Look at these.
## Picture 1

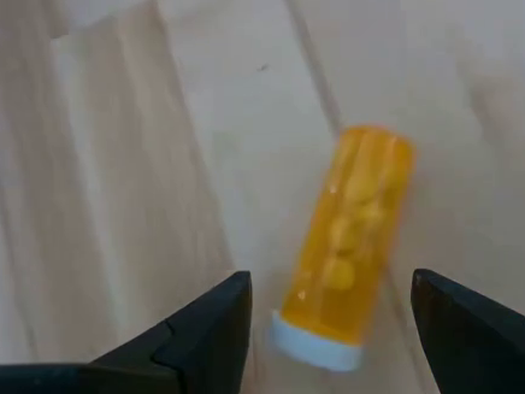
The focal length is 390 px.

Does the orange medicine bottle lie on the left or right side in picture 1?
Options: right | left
right
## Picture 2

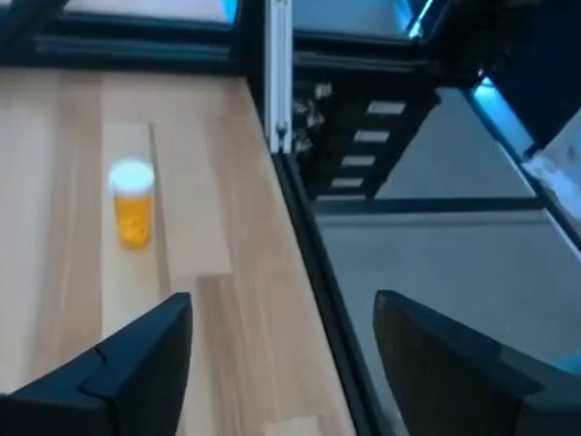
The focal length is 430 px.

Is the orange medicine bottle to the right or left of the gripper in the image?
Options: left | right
left
